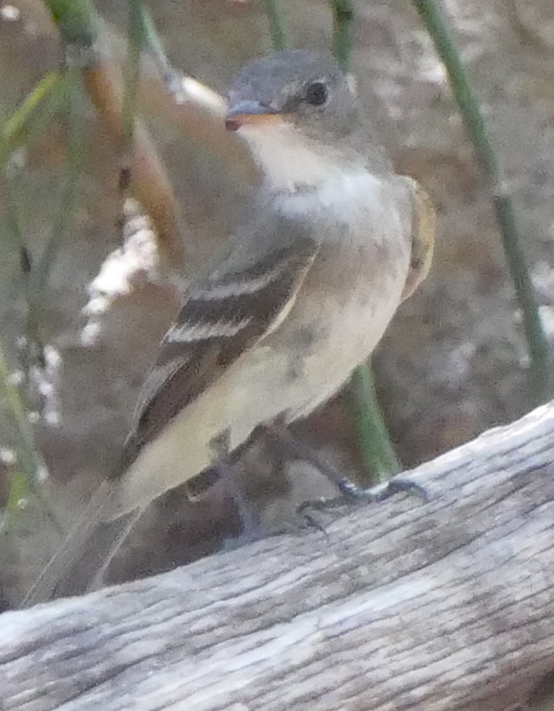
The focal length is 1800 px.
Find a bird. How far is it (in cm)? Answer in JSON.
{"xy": [271, 288], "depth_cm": 37.0}
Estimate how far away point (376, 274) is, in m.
0.374
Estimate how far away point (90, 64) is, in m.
0.389
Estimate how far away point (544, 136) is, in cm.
54.8
